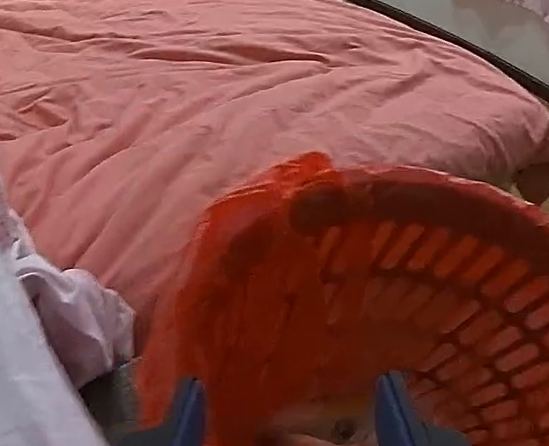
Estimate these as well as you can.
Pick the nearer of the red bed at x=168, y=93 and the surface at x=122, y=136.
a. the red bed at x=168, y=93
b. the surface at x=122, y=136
b.
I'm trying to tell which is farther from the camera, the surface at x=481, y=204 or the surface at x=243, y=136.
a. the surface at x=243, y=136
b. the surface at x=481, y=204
a.
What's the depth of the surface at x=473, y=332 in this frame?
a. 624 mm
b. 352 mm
b.
